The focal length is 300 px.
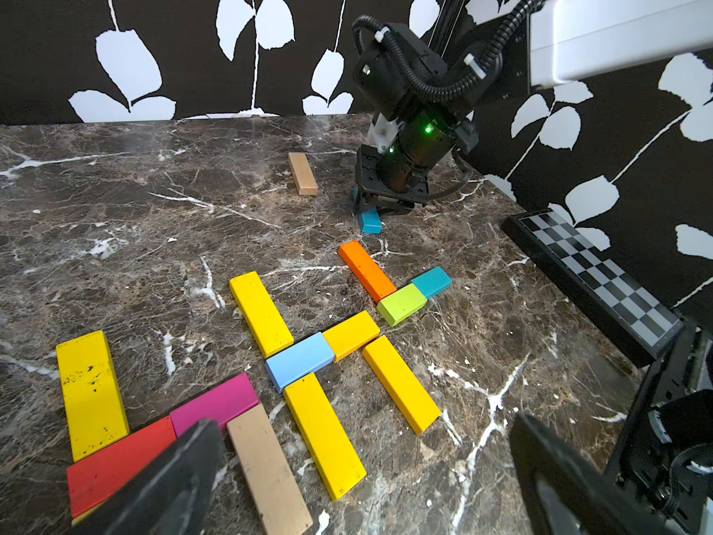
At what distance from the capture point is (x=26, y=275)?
0.284 m

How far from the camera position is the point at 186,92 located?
0.522 m

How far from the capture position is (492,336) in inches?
15.49

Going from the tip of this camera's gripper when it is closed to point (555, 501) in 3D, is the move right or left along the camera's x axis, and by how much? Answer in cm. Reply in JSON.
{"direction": "right", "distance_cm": 5.1}

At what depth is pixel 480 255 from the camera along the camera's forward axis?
497 millimetres

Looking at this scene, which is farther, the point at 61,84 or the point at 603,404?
the point at 61,84

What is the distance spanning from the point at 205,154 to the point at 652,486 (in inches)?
26.62

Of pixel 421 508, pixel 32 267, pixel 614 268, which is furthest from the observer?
pixel 614 268

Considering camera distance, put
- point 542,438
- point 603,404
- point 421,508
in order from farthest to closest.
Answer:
point 603,404
point 421,508
point 542,438

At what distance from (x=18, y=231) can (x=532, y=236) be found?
69.0 cm

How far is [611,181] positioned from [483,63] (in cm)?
52.2

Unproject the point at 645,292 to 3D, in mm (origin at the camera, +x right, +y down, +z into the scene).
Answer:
(494, 39, 505)

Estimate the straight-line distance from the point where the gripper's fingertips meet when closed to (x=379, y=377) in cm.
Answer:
22.1

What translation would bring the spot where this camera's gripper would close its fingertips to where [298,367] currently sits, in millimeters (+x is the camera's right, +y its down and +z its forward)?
(-55, 39, 187)

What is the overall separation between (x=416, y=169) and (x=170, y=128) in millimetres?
409

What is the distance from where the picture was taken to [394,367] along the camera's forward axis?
0.310m

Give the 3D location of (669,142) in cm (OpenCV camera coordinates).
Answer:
(53.9, -20.1, 50.0)

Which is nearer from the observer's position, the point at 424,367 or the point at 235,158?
the point at 424,367

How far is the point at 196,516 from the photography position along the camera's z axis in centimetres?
8.5

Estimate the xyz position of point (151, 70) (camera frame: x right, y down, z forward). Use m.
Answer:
(-0.325, -0.294, 0.474)

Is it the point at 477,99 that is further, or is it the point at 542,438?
the point at 477,99

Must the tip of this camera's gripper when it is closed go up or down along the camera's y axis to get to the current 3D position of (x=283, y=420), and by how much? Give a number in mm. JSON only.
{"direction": "down", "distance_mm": 77}

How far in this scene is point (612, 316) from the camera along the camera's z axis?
44.2 centimetres

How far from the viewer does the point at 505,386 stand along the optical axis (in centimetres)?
35.0

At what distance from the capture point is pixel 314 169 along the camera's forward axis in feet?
1.722

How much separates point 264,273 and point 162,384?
14.3cm

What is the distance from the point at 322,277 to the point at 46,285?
263 mm
